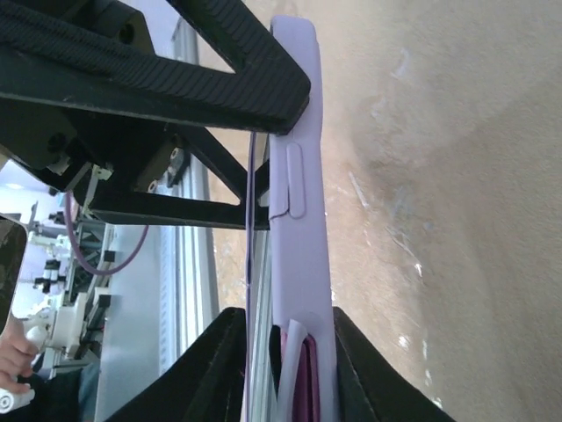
Prompt: Looking at this photo, what's the depth of the surface at x=371, y=248?
Response: approximately 16.6 cm

Prompt: I'd like to know the distance between the surface at x=347, y=173 and the surface at x=300, y=382.
Response: approximately 13.9 cm

Prompt: From this vantage point, how far off is the surface at x=347, y=173?
Response: approximately 19.0 cm

